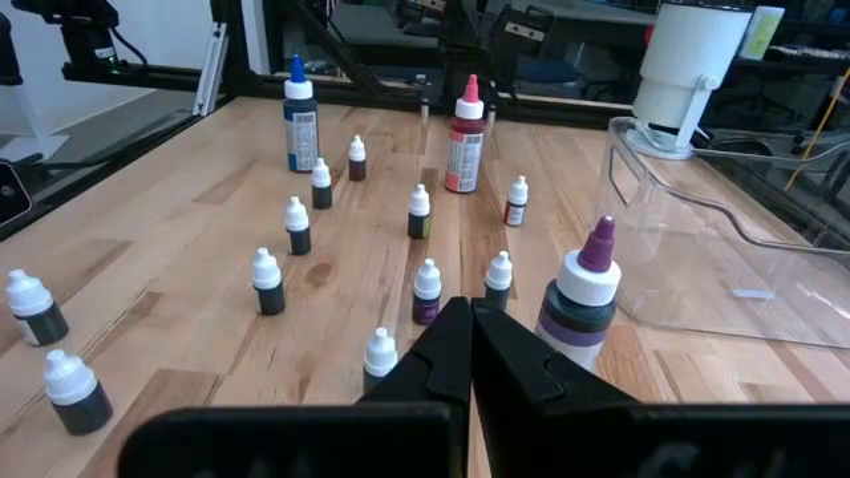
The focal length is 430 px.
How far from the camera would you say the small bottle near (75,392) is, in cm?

19.5

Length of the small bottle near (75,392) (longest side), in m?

0.042

